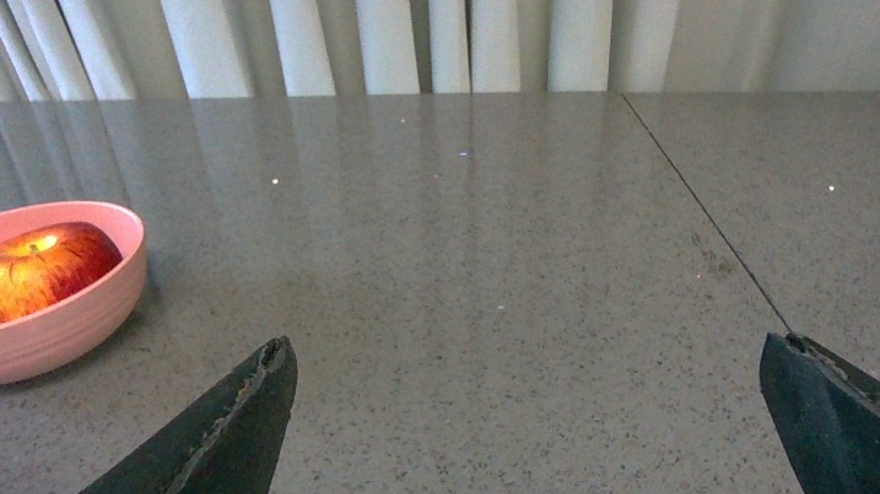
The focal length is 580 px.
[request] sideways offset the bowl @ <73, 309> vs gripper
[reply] Maybe 20 centimetres left.
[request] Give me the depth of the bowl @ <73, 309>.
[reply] Roughly 28 centimetres from the viewpoint.
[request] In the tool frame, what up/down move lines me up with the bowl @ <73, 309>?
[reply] Move 11 centimetres down.
